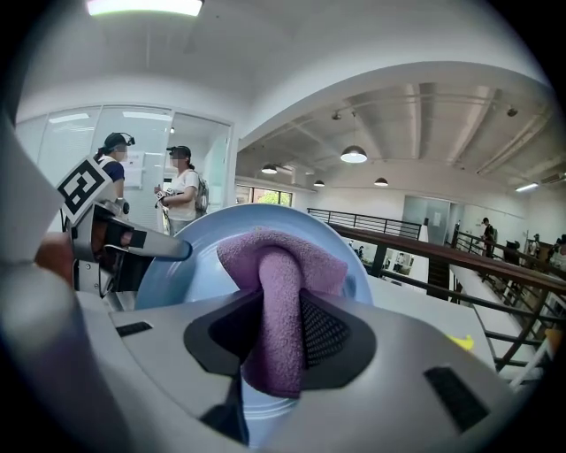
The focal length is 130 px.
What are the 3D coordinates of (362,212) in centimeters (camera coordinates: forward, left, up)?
(569.9, -368.2, 57.1)

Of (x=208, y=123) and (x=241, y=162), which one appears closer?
(x=208, y=123)

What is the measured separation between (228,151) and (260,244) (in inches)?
95.13

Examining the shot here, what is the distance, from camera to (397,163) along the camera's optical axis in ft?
13.881

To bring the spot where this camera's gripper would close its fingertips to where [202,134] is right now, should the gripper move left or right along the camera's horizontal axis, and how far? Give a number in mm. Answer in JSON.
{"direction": "left", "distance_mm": 1340}

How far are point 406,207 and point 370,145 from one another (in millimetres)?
2873

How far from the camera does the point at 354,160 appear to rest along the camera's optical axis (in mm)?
2454

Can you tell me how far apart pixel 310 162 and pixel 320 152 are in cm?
109.0

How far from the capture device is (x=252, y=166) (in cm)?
515.9

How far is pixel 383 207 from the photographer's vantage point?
4986 millimetres

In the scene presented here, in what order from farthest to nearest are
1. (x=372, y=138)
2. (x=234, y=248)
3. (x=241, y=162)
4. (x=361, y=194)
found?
(x=361, y=194)
(x=241, y=162)
(x=372, y=138)
(x=234, y=248)

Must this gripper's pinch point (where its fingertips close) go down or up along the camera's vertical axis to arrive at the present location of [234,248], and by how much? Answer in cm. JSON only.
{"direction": "up", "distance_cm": 3.4}

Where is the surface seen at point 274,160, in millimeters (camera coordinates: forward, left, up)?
(5548, 378, 2841)

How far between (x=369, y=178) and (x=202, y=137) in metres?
6.276

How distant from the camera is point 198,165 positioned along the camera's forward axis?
6.398 feet

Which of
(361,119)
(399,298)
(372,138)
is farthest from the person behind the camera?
(372,138)

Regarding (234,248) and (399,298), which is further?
(399,298)

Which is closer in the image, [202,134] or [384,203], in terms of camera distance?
[202,134]

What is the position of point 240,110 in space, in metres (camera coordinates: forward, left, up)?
(1.905, 0.757, 2.063)

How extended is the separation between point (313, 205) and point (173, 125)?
705.5cm

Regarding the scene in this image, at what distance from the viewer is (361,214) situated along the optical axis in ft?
18.822

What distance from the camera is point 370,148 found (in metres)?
4.130

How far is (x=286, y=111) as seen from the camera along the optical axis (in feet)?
4.190

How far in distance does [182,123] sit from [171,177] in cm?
87.2

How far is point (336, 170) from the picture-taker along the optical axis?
6.325m

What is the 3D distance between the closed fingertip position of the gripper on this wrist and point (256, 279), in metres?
0.017

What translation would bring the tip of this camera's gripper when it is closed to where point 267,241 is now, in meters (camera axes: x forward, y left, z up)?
(0.002, 0.006, 0.040)
